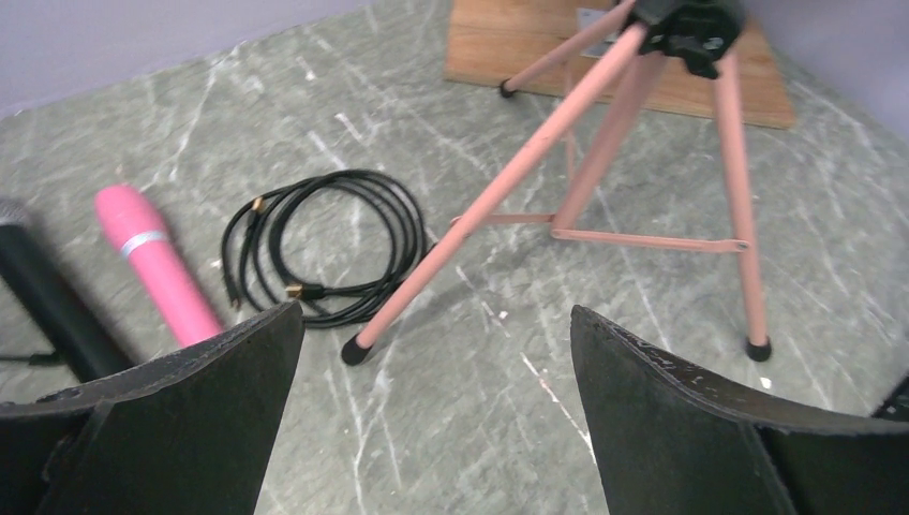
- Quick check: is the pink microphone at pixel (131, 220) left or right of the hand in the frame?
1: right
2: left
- 2: left
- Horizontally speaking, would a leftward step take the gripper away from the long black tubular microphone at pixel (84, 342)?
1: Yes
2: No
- 2: No
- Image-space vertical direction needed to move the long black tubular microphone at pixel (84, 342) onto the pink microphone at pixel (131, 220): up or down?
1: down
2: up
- 2: up
